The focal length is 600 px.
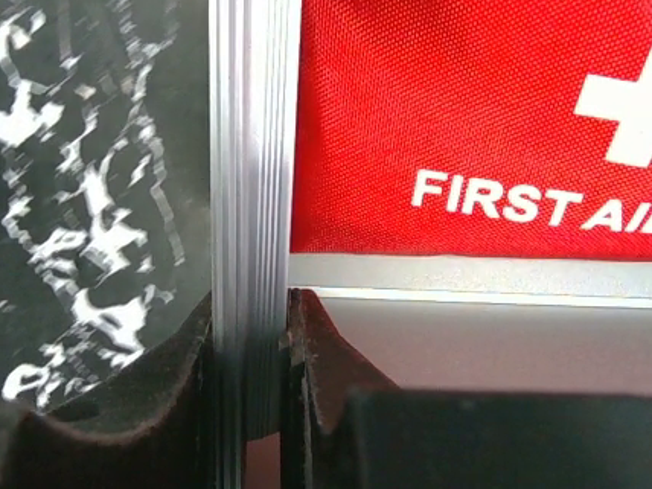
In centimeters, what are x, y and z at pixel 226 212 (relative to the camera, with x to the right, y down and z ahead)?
(-1.8, -0.6, 10.6)

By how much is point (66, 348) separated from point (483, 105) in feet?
0.594

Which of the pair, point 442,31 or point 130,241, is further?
point 130,241

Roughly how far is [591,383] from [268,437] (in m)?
0.122

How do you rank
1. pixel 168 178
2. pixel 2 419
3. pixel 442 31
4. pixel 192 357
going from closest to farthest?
pixel 2 419 → pixel 192 357 → pixel 442 31 → pixel 168 178

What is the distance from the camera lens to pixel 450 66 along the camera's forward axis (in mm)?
166

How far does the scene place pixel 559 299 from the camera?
227 millimetres

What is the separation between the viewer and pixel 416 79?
0.169 m

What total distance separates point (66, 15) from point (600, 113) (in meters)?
0.169

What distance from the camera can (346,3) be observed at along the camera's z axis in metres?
0.158

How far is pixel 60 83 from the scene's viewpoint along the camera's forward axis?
0.652 feet

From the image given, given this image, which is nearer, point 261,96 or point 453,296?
point 261,96

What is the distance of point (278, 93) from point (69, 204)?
5.58 inches

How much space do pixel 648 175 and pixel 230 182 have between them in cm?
13.9

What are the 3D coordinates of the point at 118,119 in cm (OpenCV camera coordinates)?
(-7.3, -4.4, 20.4)

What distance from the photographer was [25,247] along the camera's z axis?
8.63 inches

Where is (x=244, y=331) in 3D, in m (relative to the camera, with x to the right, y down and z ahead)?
(-0.016, 0.016, 0.113)

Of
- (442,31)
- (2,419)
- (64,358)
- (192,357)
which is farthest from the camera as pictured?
(64,358)

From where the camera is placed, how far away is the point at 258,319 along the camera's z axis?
0.372 ft

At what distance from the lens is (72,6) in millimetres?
190

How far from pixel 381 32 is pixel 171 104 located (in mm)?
81

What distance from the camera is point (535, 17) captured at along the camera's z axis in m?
0.158
